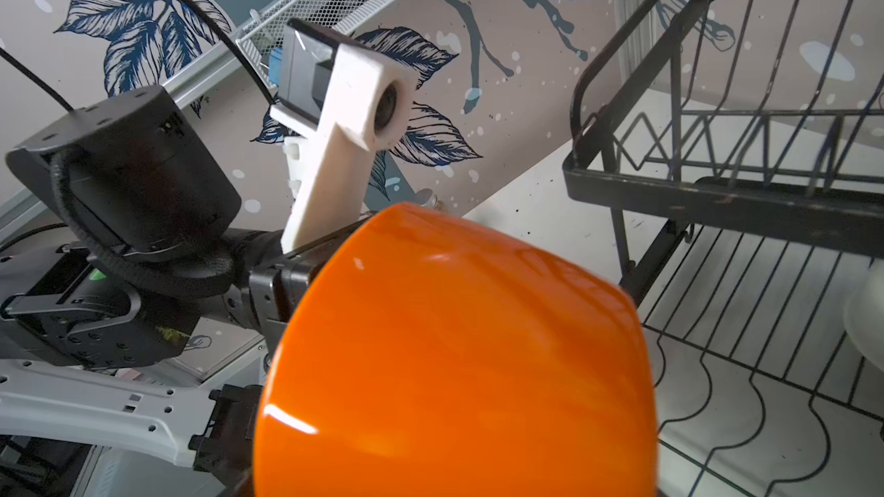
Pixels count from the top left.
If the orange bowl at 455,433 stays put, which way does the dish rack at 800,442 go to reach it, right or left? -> left
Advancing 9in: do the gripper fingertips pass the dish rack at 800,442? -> yes
